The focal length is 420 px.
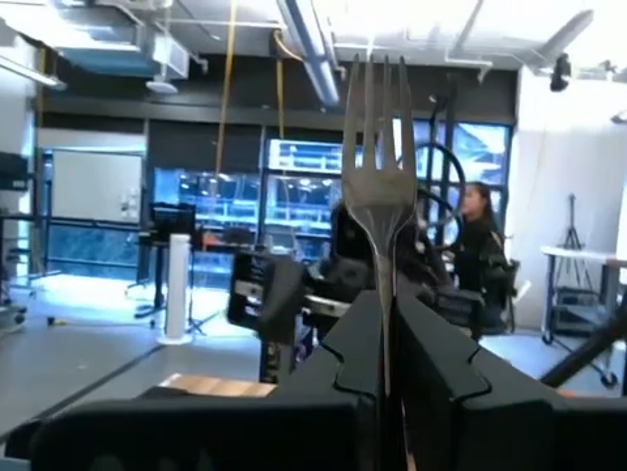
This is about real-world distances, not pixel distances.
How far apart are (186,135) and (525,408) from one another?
16.680 ft

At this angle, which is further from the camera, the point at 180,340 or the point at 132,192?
the point at 132,192

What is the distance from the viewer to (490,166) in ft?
14.662

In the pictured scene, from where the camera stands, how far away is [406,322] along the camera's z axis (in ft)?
0.279

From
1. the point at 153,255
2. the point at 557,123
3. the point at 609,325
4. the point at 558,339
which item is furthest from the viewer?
the point at 153,255

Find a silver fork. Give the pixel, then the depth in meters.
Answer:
[379, 191], 0.110 meters

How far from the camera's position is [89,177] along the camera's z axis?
4899 millimetres

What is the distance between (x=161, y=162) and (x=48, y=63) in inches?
62.98

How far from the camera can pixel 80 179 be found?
490.8 cm

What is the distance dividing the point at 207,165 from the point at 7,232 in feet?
6.190

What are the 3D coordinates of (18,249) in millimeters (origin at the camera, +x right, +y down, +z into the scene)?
(-3015, 143, 4581)

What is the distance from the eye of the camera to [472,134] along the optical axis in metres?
4.528

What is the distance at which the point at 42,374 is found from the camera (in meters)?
2.700

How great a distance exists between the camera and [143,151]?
4.834 meters

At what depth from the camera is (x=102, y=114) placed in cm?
486.8

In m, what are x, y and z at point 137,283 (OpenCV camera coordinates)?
(-1.884, 0.517, 4.726)

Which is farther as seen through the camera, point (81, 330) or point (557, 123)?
point (557, 123)

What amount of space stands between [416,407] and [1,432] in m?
2.614

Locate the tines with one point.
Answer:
(371, 110)
